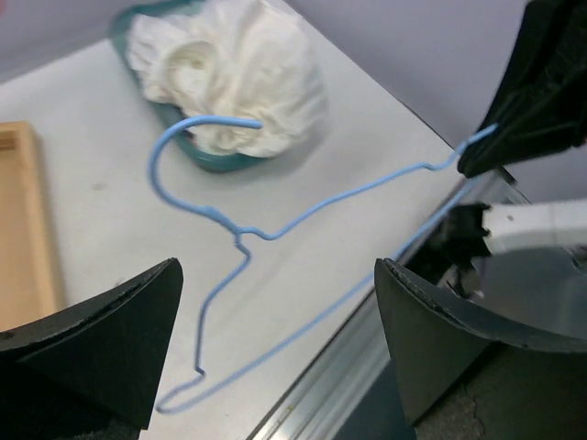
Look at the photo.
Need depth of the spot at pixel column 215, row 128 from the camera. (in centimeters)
I'd estimate 55.6 centimeters.
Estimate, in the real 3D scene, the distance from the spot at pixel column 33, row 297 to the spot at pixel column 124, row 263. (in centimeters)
About 12.3 centimeters, straight-line.
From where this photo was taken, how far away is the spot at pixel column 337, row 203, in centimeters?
I'd estimate 68.5 centimeters.
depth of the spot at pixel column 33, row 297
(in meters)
Roughly 0.495 meters from the viewpoint.
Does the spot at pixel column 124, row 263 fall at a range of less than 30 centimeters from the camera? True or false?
false
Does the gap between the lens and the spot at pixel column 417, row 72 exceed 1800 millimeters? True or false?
false
